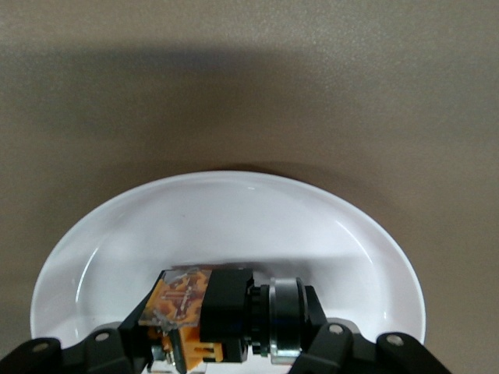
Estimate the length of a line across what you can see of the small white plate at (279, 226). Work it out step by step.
Real span ≈ 15.5 cm
Edges: (47, 260), (405, 255)
Span in the image = √((405 − 47)² + (260 − 255)²) = 358 px
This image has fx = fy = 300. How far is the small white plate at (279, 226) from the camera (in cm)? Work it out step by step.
Distance = focal length × real span / span in the image = 300 × 15.5 / 358 = 13.0 cm
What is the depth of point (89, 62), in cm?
11.5
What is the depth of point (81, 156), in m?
0.13
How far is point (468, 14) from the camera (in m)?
0.11
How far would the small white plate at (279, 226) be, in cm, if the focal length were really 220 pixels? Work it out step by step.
Distance = focal length × real span / span in the image = 220 × 15.5 / 358 = 9.5 cm
